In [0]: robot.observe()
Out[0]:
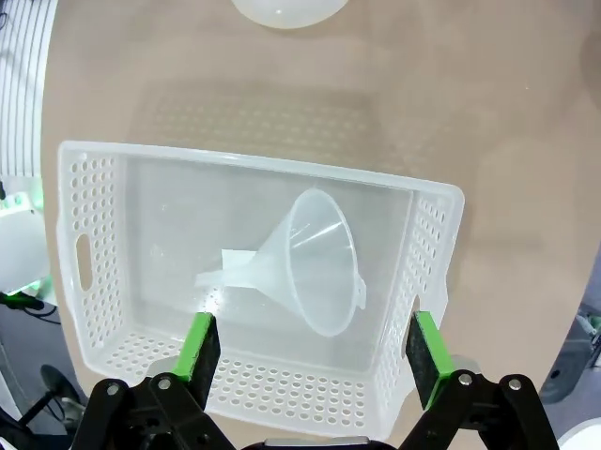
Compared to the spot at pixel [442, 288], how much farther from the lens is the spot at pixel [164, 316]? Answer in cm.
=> about 12.3 centimeters
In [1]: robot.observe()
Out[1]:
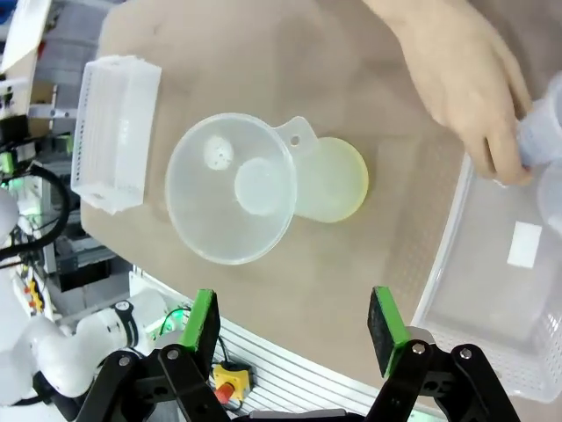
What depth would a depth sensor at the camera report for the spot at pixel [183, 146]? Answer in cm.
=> about 21.6 centimeters
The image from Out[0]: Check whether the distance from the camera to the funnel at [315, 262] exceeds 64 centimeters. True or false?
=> false
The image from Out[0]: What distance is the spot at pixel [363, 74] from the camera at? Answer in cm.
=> about 24.1 centimeters
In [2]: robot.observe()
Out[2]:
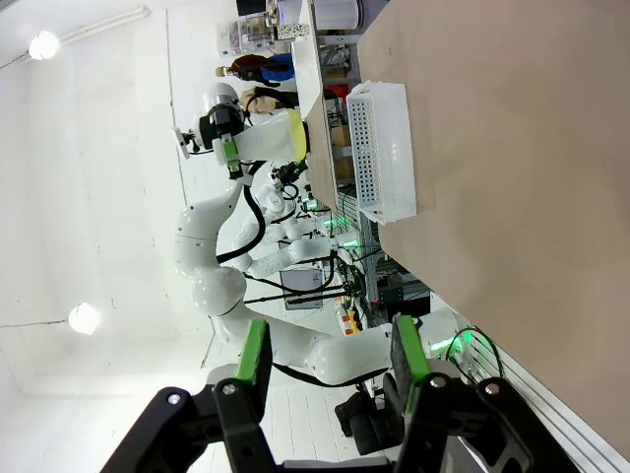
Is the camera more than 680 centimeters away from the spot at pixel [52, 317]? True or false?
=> false
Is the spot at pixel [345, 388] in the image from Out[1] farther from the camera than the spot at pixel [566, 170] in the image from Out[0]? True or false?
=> true
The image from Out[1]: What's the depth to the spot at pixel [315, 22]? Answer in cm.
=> about 37.4 centimeters
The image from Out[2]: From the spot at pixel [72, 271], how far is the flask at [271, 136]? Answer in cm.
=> about 473.1 centimeters
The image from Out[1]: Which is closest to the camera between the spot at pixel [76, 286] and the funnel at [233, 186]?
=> the funnel at [233, 186]
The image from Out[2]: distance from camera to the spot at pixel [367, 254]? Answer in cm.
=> about 190.9 centimeters
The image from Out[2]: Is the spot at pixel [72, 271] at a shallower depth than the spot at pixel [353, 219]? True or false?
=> false
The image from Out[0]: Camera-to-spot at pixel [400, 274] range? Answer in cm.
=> about 27.9 centimeters
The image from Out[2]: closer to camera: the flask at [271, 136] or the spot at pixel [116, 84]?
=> the flask at [271, 136]
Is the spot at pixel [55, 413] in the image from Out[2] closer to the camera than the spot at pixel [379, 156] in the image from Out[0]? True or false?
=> false
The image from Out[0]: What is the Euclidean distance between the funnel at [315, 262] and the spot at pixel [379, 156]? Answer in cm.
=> about 10.3 centimeters
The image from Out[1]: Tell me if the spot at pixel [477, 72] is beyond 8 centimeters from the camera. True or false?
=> true
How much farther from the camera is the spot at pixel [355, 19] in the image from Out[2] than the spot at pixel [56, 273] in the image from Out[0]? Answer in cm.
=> 269.4 centimeters
